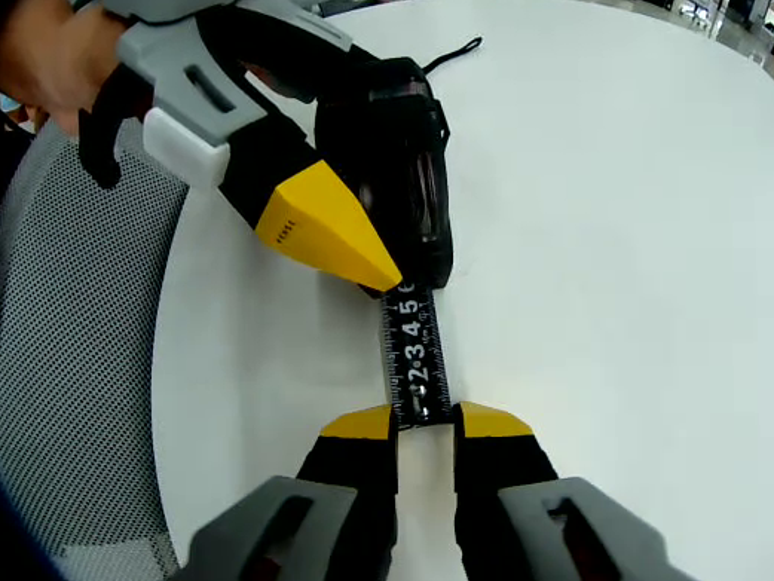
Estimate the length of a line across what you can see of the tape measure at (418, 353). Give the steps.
Physical span ≈ 2.2 cm
Edges: (385, 359), (439, 350)
Span in the image = sqrt((439 - 385)^2 + (359 - 350)^2) = 55 px
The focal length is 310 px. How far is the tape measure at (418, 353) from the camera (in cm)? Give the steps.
Distance = focal length * physical span / span in the image = 310 * 2.2 / 55 = 12.4 cm
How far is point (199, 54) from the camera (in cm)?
7.1
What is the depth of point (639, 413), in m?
0.112
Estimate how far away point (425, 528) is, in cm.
9.9
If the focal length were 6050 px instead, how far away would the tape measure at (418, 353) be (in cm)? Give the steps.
Distance = focal length * physical span / span in the image = 6050 * 2.2 / 55 = 242.0 cm
